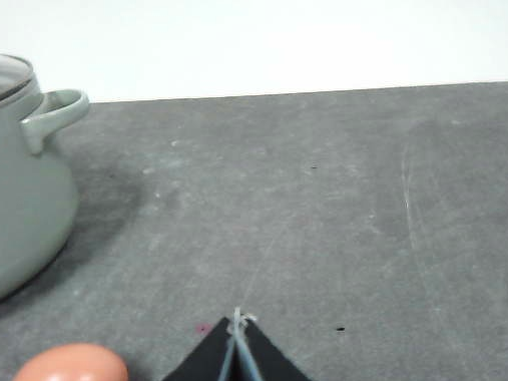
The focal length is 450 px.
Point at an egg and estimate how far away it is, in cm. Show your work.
Position in the image: (70, 376)
Opposite edges: (14, 378), (127, 376)
Size in pixels = sqrt((127 - 14)^2 + (378 - 376)^2) = 113 px
True size: about 5.6 cm
Distance from the camera = focal length * true size / size in pixels = 450 * 5.6 / 113 = 22.3 cm
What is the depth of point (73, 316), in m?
0.316
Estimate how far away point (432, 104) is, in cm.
63.1
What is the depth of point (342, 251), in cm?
35.7
